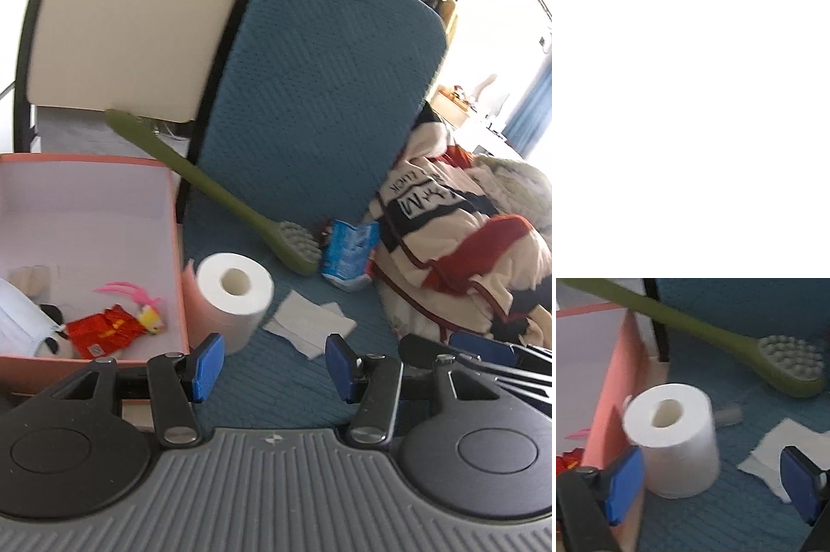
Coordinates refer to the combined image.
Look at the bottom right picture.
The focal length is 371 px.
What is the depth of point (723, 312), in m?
0.549
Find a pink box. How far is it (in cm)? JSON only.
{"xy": [611, 396], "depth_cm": 41.9}
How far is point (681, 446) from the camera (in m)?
0.356
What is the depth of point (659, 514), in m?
0.402
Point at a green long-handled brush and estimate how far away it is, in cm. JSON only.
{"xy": [705, 331], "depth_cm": 51.7}
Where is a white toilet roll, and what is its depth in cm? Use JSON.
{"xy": [673, 436], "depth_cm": 36.0}
